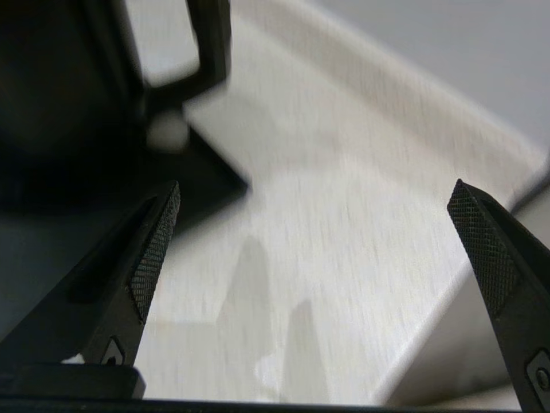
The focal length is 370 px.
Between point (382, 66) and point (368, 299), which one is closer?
point (368, 299)

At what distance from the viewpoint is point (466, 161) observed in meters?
0.257

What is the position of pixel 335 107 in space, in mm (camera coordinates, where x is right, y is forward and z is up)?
(45, 275, 74)

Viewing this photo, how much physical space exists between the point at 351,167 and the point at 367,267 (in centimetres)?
7.1

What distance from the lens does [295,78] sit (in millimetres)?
288

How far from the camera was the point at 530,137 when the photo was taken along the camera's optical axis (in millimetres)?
258

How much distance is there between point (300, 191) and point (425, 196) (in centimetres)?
8.5

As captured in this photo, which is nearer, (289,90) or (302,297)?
(302,297)

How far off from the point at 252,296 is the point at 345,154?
118mm

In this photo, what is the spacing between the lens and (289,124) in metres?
0.262

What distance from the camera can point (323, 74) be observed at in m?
0.293

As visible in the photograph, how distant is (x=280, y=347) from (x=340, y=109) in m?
0.175

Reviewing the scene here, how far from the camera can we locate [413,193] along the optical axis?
0.794 ft

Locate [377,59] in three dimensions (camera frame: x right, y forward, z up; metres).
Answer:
(0.083, 0.296, 0.119)

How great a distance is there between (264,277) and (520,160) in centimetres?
20.2

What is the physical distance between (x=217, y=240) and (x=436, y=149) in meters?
0.168

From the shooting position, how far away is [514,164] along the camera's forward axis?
255 mm

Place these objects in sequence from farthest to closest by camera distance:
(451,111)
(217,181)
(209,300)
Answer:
1. (451,111)
2. (217,181)
3. (209,300)

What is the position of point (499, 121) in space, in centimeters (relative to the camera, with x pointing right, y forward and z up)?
(16.6, 26.7, 6.3)

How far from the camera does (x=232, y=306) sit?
0.627 feet

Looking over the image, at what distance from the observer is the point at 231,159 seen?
239 mm

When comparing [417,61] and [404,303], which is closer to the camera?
[404,303]

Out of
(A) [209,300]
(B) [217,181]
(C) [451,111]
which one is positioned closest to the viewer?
(A) [209,300]
